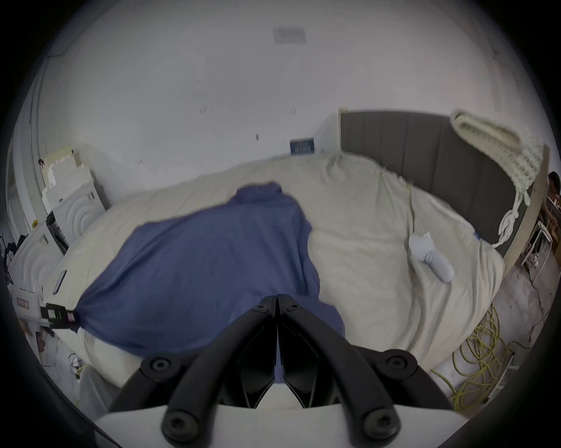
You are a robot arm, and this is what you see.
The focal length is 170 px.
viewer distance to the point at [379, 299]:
0.223 m
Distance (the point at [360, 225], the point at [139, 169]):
1.574 m
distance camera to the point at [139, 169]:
0.997 m
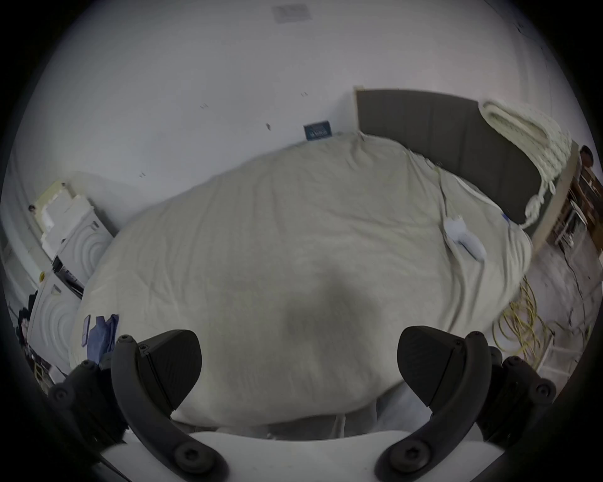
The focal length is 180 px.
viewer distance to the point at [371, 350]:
0.239 m
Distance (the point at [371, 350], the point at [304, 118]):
1.232 m
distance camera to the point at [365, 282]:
0.322 m
